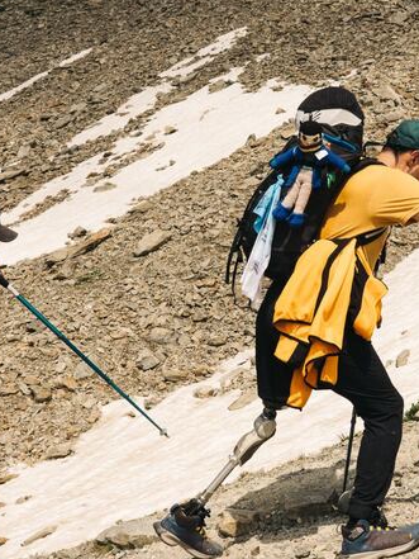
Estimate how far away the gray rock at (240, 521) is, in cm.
698.0
